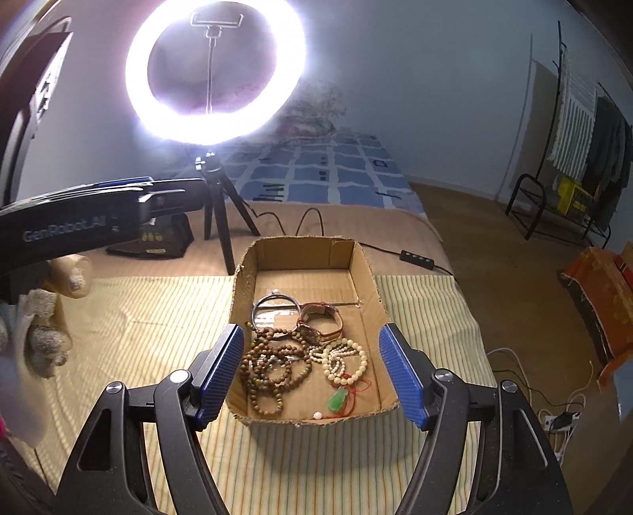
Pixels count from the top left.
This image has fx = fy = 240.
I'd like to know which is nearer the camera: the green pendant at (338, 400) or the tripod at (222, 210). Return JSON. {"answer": "green pendant"}
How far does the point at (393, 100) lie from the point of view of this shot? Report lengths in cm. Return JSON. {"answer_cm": 122.2}
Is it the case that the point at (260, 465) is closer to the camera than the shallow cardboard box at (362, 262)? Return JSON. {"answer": true}
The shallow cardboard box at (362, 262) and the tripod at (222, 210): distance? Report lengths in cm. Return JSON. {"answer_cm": 23.6}
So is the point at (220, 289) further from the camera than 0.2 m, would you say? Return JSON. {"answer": true}
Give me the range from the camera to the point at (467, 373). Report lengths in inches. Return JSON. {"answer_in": 10.5}
